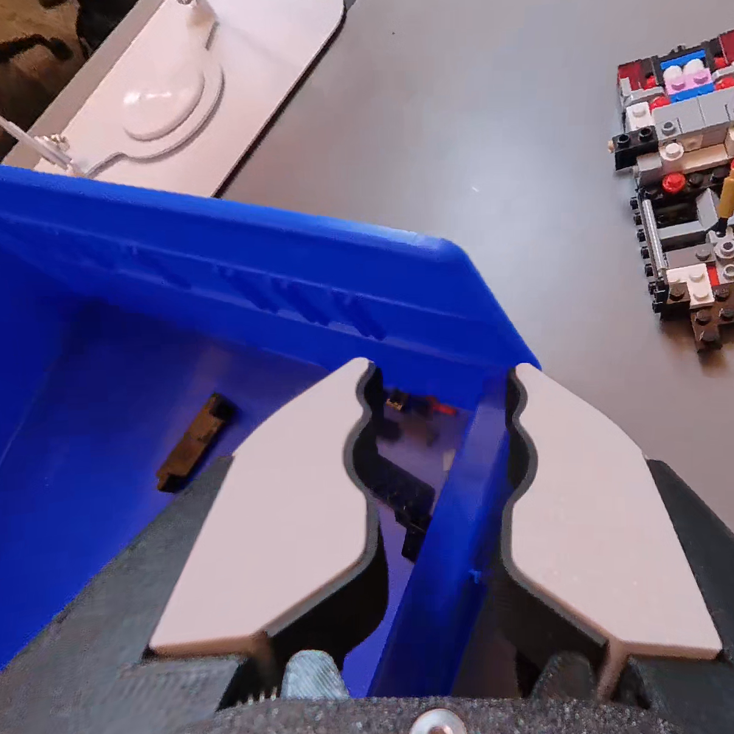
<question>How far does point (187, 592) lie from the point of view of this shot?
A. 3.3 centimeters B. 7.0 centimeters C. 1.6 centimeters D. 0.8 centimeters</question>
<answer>B.</answer>
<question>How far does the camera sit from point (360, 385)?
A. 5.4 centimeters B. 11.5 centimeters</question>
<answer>B.</answer>
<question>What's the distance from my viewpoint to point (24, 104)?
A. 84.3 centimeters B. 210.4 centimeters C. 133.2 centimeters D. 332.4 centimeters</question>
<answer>B.</answer>
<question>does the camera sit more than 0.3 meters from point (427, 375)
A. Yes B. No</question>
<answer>B.</answer>
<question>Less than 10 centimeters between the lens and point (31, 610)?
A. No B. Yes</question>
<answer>A.</answer>
